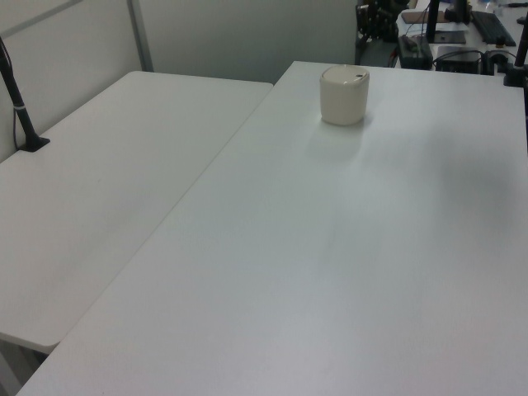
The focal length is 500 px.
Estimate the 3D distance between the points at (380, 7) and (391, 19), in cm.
5.8
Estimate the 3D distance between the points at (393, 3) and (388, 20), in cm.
5.6
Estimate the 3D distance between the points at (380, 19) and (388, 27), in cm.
4.8
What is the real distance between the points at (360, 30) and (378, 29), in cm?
4.3
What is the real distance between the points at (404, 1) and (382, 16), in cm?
7.2
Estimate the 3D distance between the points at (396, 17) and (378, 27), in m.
0.048
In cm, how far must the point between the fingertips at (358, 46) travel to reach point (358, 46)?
1.3
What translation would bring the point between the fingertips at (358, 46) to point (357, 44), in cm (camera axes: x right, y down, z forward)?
-0.5, 0.0, -1.5
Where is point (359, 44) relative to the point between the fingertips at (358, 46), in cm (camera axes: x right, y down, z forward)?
-0.1, -0.1, -1.8
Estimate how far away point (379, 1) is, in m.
1.200
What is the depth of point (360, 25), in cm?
125.9
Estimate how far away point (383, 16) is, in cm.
124.1
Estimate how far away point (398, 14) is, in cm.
121.3
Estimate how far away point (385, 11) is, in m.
1.202
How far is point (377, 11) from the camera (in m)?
1.229
